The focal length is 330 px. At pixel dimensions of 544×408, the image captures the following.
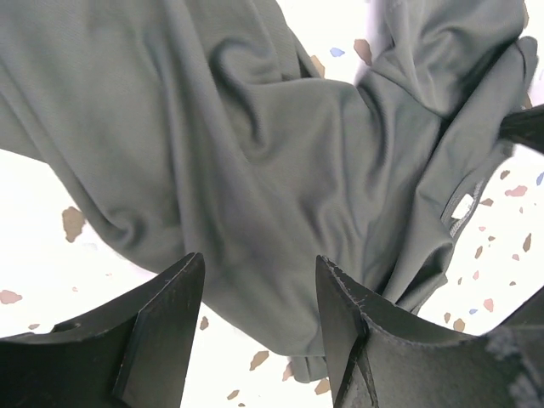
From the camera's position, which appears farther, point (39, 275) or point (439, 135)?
point (439, 135)

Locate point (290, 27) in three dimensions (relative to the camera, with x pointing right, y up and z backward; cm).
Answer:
(0.8, 11.3, -20.8)

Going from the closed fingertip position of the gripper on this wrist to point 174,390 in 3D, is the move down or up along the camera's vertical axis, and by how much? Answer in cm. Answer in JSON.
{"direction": "down", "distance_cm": 3.4}

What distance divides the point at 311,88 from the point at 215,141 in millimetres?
62

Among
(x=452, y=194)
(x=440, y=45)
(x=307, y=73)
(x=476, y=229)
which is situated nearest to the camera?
(x=307, y=73)

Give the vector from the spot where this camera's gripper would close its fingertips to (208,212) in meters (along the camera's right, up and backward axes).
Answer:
(-0.031, 0.021, -0.040)

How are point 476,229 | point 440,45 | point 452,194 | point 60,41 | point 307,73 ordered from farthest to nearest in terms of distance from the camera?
1. point 476,229
2. point 452,194
3. point 440,45
4. point 307,73
5. point 60,41

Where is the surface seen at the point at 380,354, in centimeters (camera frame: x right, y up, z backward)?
(1.9, -2.7, -6.1)

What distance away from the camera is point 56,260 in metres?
0.19

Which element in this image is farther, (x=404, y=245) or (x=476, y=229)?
(x=476, y=229)

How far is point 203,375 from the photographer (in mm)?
232

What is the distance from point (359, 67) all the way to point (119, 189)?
17.8cm

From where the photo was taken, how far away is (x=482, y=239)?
30.8 cm

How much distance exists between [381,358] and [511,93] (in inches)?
10.53

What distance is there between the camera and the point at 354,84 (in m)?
0.23

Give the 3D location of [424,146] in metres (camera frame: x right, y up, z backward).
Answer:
(0.107, 0.044, -0.239)

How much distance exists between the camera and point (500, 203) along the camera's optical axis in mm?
308

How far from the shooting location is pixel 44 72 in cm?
17.0

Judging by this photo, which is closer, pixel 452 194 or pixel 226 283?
pixel 226 283

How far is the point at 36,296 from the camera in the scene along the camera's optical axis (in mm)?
187

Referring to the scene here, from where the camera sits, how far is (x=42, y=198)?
18.0 cm

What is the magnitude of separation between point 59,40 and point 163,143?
0.235ft

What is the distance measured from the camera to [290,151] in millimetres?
190

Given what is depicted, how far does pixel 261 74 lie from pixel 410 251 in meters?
0.16

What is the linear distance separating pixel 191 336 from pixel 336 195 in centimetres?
11.0

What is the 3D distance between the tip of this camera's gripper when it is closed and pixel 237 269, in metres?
0.05

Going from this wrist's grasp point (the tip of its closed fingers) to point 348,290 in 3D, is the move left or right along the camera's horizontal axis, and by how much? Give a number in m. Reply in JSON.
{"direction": "right", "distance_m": 0.029}
